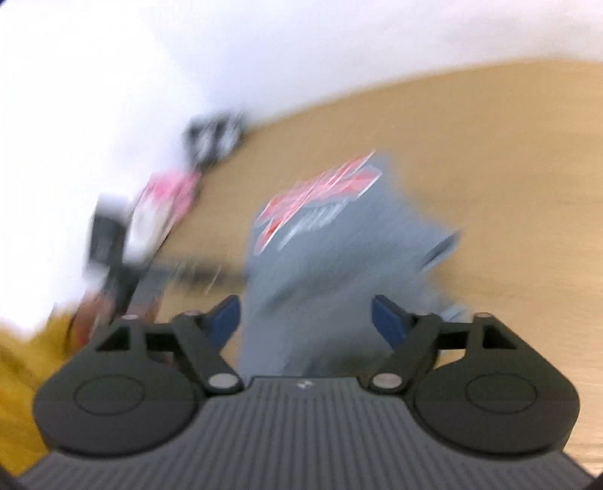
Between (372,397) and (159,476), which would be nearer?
(159,476)

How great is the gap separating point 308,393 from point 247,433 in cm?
1.7

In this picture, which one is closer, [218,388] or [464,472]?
[464,472]

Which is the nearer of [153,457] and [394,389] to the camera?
[153,457]

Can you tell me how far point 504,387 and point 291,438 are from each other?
0.169 ft

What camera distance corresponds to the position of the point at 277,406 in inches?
2.11

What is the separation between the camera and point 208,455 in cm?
3.9

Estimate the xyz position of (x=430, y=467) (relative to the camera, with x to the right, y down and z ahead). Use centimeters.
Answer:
(2.2, 3.6, 3.6)

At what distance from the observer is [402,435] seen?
0.144 ft

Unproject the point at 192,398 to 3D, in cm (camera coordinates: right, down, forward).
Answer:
(-2.5, 3.0, 5.3)

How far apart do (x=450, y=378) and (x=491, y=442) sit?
0.072ft

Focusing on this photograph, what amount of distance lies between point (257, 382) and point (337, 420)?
0.071 ft

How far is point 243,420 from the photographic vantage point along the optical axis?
0.049m

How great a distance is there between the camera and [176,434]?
0.043 metres

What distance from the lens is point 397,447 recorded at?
41 millimetres

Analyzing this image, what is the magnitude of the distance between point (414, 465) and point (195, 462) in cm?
3.8

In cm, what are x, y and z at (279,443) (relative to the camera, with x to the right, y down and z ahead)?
(-0.5, 3.3, 4.3)

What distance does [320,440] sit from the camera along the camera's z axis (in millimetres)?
44

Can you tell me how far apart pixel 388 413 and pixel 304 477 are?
0.075 feet

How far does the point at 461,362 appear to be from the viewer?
0.063m

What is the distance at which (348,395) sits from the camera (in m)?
0.057
